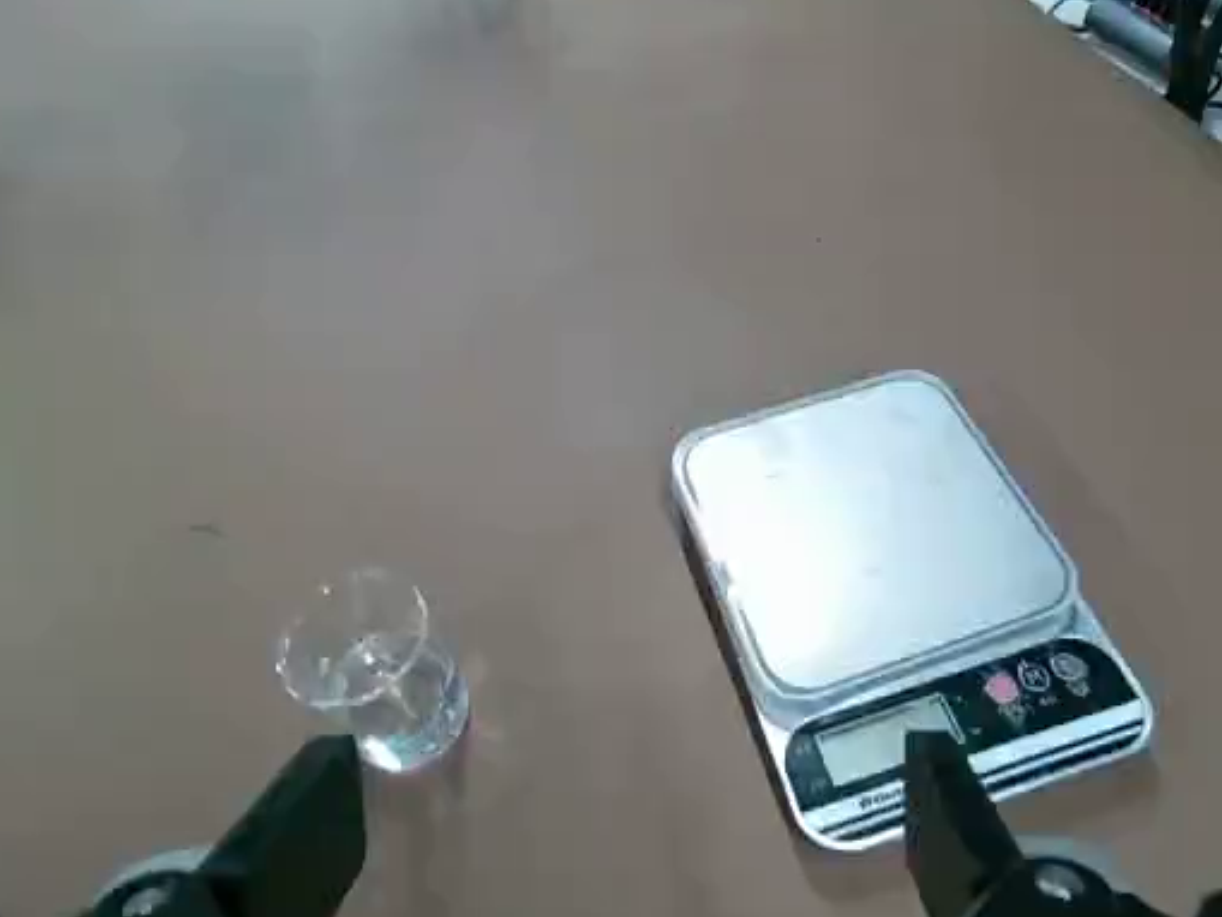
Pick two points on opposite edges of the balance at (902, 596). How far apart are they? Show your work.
True size ≈ 14.7 cm
Edge pixels: (732, 657), (1055, 542)
Size in the image = √((1055 − 732)² + (657 − 542)²) = 343 px
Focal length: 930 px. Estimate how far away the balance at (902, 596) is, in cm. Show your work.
Distance from the camera = focal length × true size ÷ size in the image = 930 × 14.7 ÷ 343 = 39.9 cm
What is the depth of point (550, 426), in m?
0.51
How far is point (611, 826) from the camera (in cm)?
36.7
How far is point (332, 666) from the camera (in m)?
0.38
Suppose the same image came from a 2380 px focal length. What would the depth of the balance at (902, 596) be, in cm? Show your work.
Distance from the camera = focal length × true size ÷ size in the image = 2380 × 14.7 ÷ 343 = 102.0 cm
